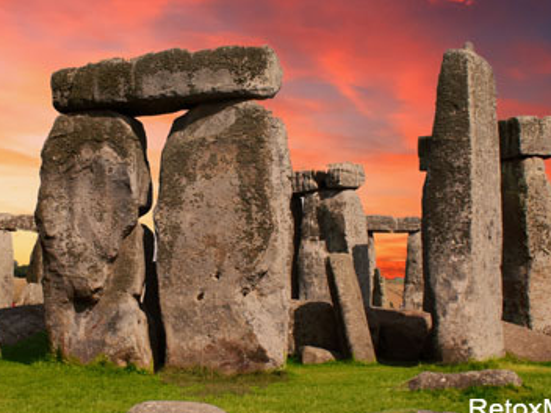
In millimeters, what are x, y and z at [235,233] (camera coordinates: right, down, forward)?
(-557, 380, 12258)

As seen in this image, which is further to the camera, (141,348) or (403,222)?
(403,222)

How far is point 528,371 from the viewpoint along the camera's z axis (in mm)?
12273

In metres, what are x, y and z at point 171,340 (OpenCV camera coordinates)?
(-1.48, 1.91, 12.49)

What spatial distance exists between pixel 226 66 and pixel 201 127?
0.96m

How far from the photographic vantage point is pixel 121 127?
42.9 ft

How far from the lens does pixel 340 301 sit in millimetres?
13753

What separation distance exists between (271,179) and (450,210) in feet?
9.11

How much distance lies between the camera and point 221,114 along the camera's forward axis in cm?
1256

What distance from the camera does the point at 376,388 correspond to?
10.5 meters

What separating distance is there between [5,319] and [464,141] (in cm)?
784

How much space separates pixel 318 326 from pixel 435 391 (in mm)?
4749

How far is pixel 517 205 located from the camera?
1841 cm

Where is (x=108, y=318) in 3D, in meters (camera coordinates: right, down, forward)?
(-2.44, 1.64, 12.74)

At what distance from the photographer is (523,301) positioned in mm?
18150

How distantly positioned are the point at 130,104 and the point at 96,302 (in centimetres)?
301

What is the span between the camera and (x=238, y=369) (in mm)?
12081

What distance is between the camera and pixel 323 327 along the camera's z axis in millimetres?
14402

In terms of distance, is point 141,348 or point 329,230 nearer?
point 141,348

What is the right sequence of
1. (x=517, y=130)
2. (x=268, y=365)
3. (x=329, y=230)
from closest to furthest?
1. (x=268, y=365)
2. (x=517, y=130)
3. (x=329, y=230)

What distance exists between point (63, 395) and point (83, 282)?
2.92 meters

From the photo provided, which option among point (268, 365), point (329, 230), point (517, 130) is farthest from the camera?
point (329, 230)

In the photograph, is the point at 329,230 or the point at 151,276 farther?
the point at 329,230
